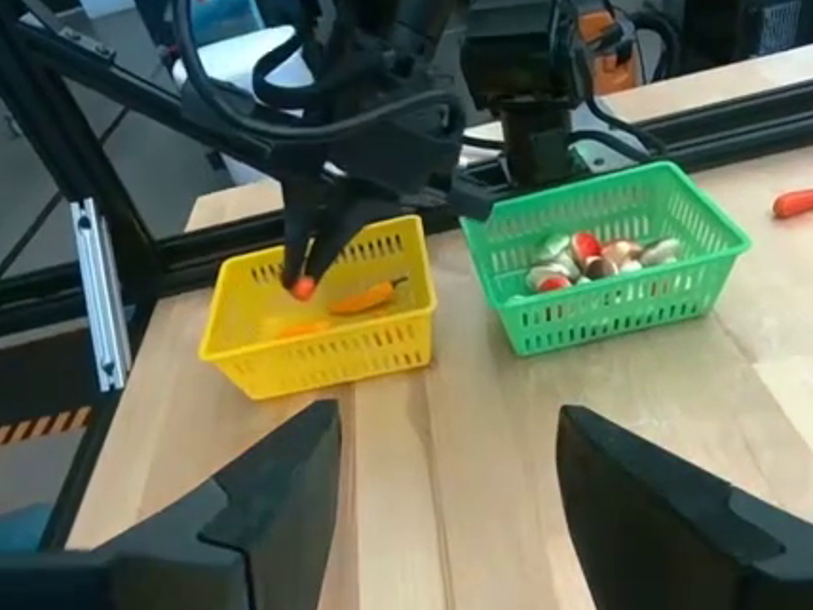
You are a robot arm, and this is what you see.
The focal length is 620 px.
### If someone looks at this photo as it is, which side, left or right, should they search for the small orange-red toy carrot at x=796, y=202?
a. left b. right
b.

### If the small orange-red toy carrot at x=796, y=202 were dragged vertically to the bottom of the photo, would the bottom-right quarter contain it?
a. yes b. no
a.

